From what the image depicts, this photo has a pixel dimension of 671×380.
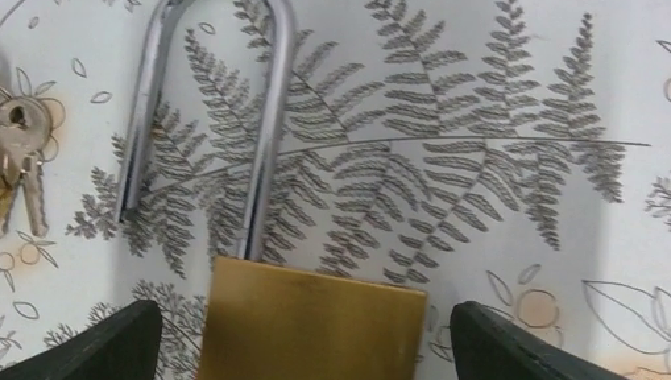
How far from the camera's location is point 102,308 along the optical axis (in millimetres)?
166

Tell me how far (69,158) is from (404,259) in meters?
0.106

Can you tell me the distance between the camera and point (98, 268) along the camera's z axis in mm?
167

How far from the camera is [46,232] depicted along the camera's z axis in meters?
0.171

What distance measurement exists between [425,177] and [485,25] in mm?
43

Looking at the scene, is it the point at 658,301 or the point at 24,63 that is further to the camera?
the point at 24,63

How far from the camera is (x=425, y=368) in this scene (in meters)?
0.151

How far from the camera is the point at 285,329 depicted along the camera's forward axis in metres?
0.144

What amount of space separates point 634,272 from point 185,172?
0.409 feet

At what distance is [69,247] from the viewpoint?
16.9 cm

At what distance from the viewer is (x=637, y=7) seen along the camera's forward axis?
15.4 cm

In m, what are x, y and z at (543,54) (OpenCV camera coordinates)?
(0.054, -0.035, 0.156)

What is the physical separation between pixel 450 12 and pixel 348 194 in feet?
0.184

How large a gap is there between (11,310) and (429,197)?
5.19 inches

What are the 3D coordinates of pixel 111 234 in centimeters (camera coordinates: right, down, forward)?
(-6.8, 1.3, 16.8)

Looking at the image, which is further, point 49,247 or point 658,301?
point 49,247

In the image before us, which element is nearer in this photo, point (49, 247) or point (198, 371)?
point (198, 371)

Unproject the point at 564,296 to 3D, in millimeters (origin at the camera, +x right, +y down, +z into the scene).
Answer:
(59, 28, 148)

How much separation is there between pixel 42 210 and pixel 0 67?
4.8 cm

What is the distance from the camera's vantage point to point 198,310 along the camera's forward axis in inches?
6.36

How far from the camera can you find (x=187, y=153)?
6.58 inches
